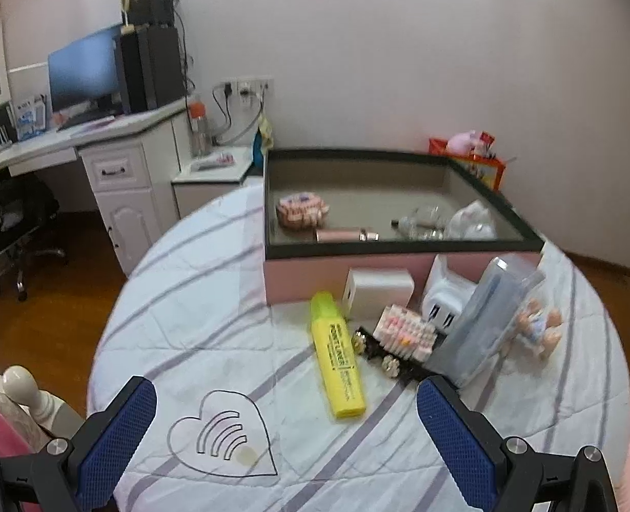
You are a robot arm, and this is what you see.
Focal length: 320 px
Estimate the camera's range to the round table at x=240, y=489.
13.5 centimeters, roughly.
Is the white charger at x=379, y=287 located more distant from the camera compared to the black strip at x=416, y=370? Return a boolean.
True
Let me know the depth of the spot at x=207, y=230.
About 34.3 centimeters.
